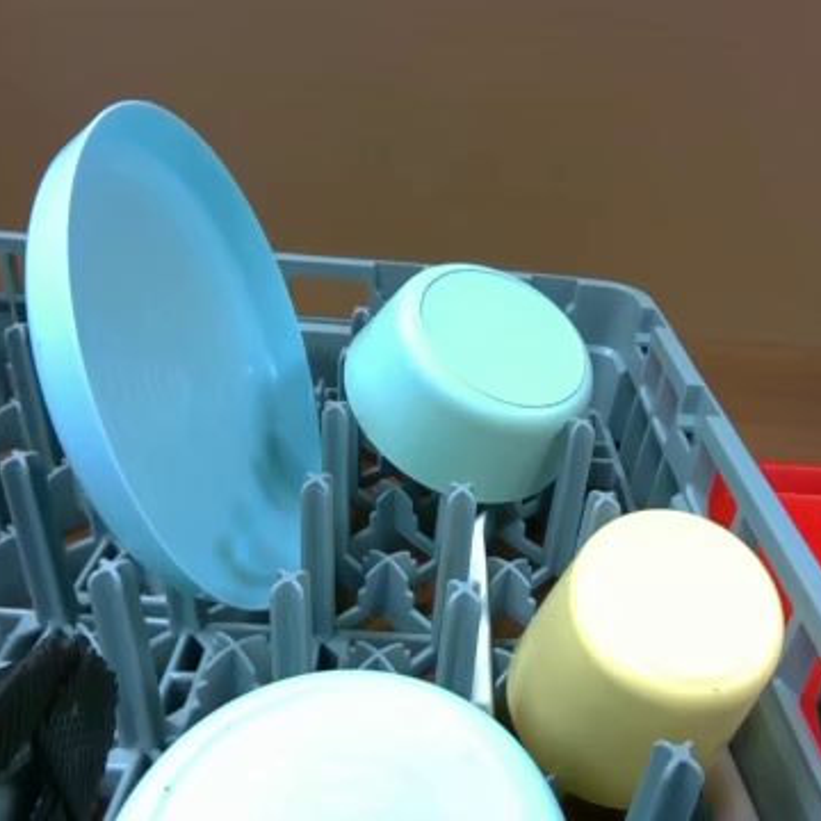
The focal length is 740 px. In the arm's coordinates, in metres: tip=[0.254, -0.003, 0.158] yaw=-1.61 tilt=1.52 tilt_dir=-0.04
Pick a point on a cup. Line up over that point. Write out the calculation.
Cup: pixel (653, 651)
Where the gripper would land: below the image
Error right in the image ≈ 0.052 m
Error up in the image ≈ 0.063 m
Image right, in the arm's axes = (cos(yaw), sin(yaw)) = (cos(-1.61), sin(-1.61)) = (-0.039, -0.999)
Image up, in the arm's axes = (-sin(yaw), cos(yaw)) = (0.999, -0.039)
Move = error right × image right + error up × image up = 0.052 × (-0.039, -0.999) + 0.063 × (0.999, -0.039) = (0.061, -0.054) m
New position = tip + move = (0.254, -0.003) + (0.061, -0.054) = (0.315, -0.057) m
Distance to move = √(0.061² + (-0.054)²) = 0.081 m
Lined up before the move (within 0.02 m)? 0.081 ≥ 0.02, so no
